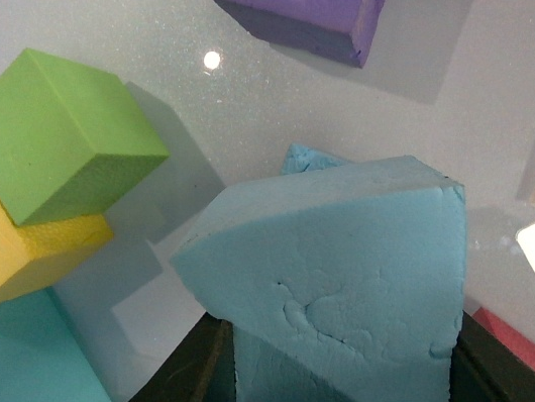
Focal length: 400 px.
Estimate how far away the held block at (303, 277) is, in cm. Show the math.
Actual size ≈ 5.8 cm
Opposite edges: (171, 260), (463, 298)
Size in the image = √((463 − 171)² + (298 − 260)²) = 294 px
Distance = focal length × actual size / size in the image = 400 × 5.8 / 294 = 7.9 cm
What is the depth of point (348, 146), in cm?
21.2
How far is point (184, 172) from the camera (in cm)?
23.7
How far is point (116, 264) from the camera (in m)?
0.26
